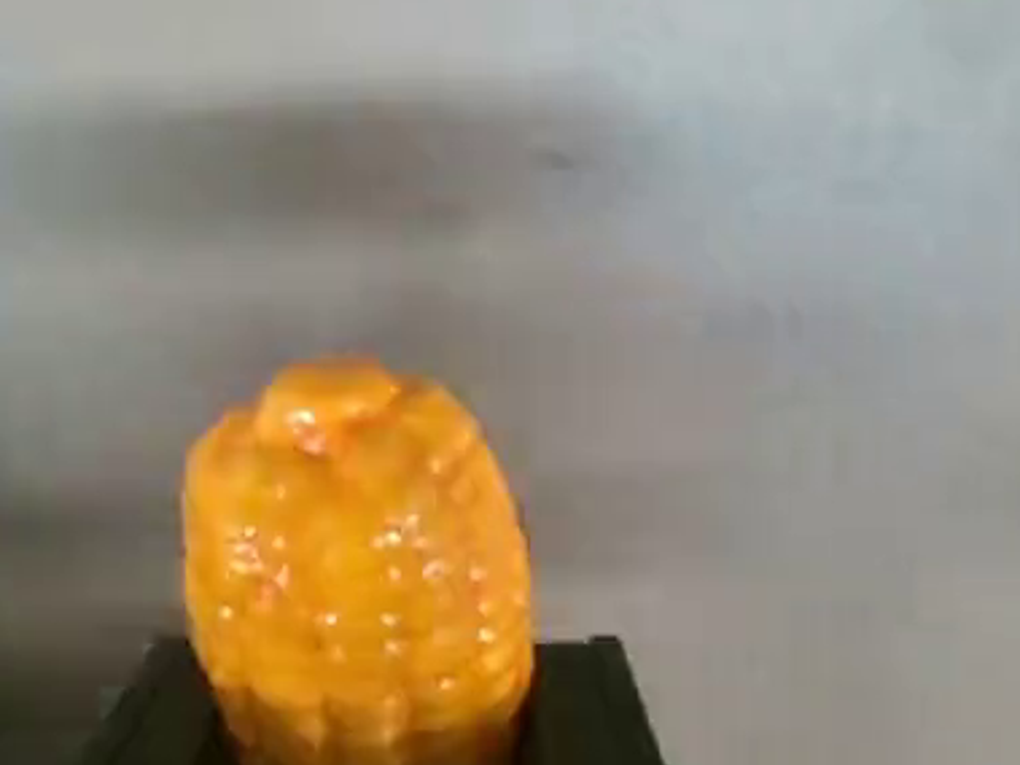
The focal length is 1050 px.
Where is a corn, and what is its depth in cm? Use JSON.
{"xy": [367, 615], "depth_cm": 11.3}
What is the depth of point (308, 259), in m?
0.245
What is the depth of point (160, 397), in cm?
25.5
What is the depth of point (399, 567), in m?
0.113
